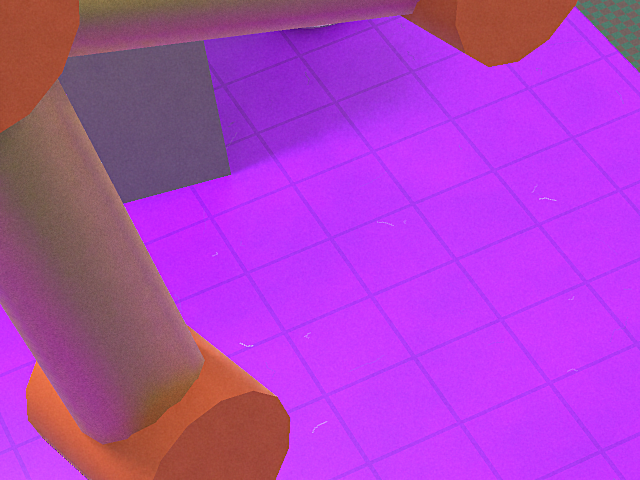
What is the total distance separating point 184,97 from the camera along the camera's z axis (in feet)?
3.887

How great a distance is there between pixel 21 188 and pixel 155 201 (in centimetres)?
50.1

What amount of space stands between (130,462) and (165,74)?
373 millimetres

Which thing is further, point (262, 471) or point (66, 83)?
point (66, 83)

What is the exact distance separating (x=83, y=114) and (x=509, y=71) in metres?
0.281

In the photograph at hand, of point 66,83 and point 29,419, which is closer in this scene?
point 29,419

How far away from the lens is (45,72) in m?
0.686

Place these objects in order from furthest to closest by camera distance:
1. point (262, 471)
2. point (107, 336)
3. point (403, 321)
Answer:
point (403, 321) → point (262, 471) → point (107, 336)

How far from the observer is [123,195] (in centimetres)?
122.4

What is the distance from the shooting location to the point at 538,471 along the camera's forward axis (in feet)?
3.423

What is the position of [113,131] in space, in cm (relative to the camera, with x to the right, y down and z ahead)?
(-12.3, -6.5, 118.8)

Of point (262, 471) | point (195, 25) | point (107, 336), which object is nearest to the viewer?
point (195, 25)

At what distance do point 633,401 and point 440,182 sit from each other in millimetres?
208

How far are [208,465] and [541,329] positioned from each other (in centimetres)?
30.8

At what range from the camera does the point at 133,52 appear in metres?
1.153

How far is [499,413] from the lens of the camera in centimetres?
107.4

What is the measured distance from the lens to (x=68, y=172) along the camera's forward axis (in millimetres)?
739

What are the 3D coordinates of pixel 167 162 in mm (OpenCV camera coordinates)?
(-93, -47, 1215)

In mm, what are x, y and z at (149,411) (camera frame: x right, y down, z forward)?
(-72, 72, 840)

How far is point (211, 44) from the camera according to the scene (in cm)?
132.9

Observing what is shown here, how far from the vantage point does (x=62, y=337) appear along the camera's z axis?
79.4 centimetres

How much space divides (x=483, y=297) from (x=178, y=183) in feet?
0.703
